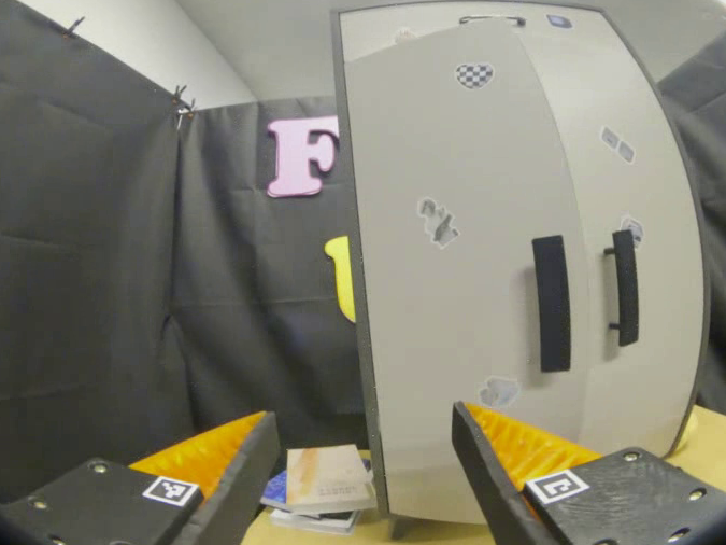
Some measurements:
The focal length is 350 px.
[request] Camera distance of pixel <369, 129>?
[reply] 44.4 cm
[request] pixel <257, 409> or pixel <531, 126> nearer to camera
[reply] pixel <531, 126>
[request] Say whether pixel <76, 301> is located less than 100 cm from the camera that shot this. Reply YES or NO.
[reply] YES
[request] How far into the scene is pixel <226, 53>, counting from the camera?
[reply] 213.9 cm
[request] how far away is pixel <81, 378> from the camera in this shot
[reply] 61.4 cm
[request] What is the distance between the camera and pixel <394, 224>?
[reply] 43.0 cm
